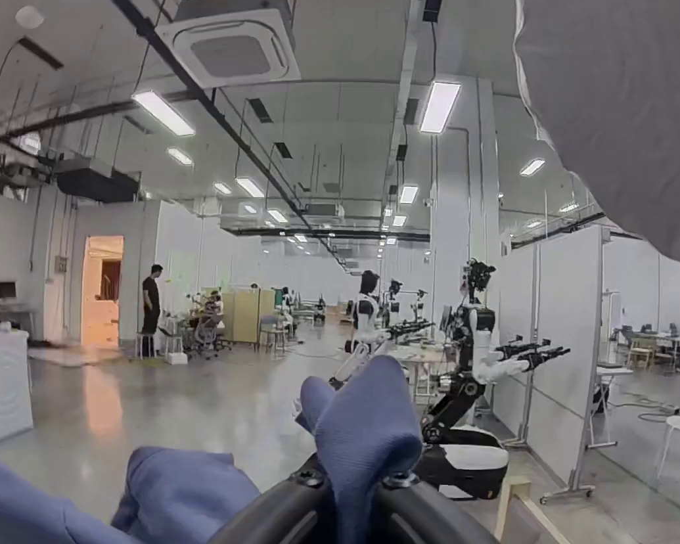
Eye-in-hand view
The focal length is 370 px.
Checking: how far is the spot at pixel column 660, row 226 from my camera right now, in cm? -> 56.7 cm
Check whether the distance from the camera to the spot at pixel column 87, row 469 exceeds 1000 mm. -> yes
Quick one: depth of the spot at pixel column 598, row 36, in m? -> 0.523 m
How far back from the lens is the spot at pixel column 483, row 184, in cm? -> 567.7 cm
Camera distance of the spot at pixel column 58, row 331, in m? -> 6.079 m
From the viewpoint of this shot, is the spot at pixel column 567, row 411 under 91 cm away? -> no
